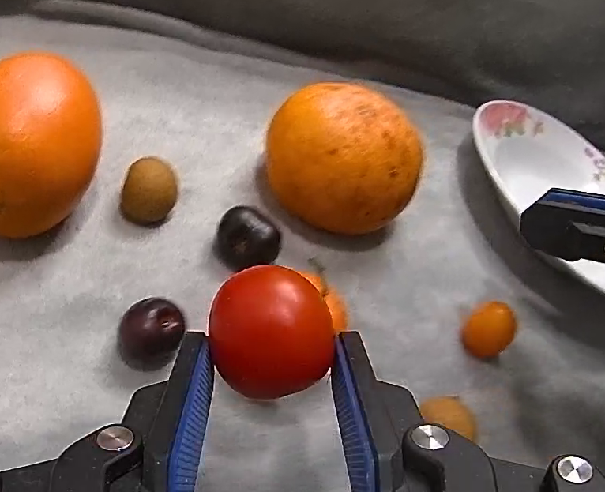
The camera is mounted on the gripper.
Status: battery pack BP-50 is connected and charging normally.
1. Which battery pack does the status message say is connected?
The connected battery pack is BP-50.
2. What depth does the camera see the red tomato at pixel (272, 330) at? Use centimeters.
10.4 cm
3. From the kumquat at pixel (490, 328), how far is the red tomato at pixel (272, 330)? Use centimeters.
12.9 cm
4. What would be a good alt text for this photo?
A gripper holds a shiny red fruit above a grey cloth scattered with other fruits, near a floral plate.
5. Camera-wise, the spot at (445, 445) or the longan at pixel (147, 189), which is closer?
the spot at (445, 445)
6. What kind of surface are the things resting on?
They are resting on a grey cloth.
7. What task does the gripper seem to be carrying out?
Picking up a piece of fruit
8. Guess how far the kumquat at pixel (490, 328) is from the lens. Use centimeters.
19.7 cm
